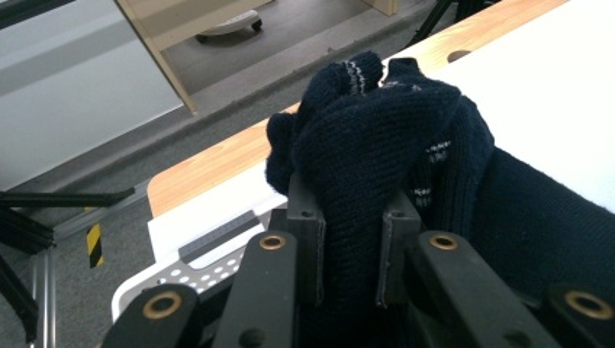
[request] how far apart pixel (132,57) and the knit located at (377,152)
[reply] 53.9 inches
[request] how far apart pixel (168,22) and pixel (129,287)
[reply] 47.7 inches
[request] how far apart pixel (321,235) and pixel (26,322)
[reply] 51.7 inches
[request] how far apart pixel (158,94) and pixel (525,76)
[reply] 51.7 inches
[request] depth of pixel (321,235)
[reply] 3.3 inches
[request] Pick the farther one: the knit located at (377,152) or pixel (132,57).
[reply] Pixel (132,57)
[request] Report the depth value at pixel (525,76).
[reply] 17.6 inches
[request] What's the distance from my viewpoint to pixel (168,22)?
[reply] 47.3 inches
